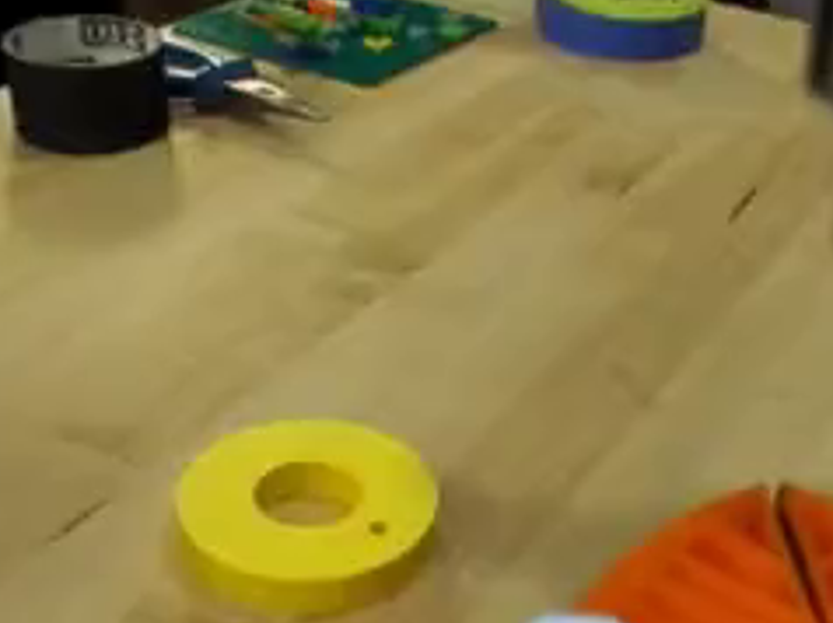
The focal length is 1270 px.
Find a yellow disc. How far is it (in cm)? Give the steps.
Location: (309, 495)
Opposite edges: (180, 518), (432, 518)
Apparent size = 432 - 180 = 252 px
Actual size ~ 8.3 cm
Depth = focal length * actual size / apparent size = 1270 * 8.3 / 252 = 41.8 cm
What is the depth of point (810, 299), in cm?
60.0
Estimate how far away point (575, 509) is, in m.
0.459
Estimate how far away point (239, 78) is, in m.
0.747
